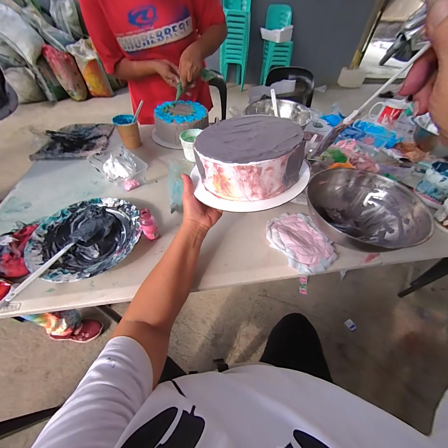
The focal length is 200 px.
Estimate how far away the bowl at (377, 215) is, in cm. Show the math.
Opposite edges: (306, 197), (434, 228)
True span ≈ 31.4 cm
Span in the image = √((434 - 306)² + (228 - 197)²) = 132 px
Distance = focal length × true span / span in the image = 200 × 31.4 / 132 = 47.6 cm
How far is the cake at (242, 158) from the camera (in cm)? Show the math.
Opposite edges: (195, 157), (304, 157)
True span ≈ 21.3 cm
Span in the image = 304 - 195 = 109 px
Distance = focal length × true span / span in the image = 200 × 21.3 / 109 = 39.1 cm
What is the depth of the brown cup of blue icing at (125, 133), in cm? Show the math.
Opposite edges: (120, 114), (137, 148)
True span ≈ 13.6 cm
Span in the image = √((137 - 120)² + (148 - 114)²) = 38 px
Distance = focal length × true span / span in the image = 200 × 13.6 / 38 = 71.6 cm
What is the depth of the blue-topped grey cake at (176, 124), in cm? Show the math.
Opposite edges: (154, 124), (208, 124)
True span ≈ 20.9 cm
Span in the image = 208 - 154 = 54 px
Distance = focal length × true span / span in the image = 200 × 20.9 / 54 = 77.4 cm
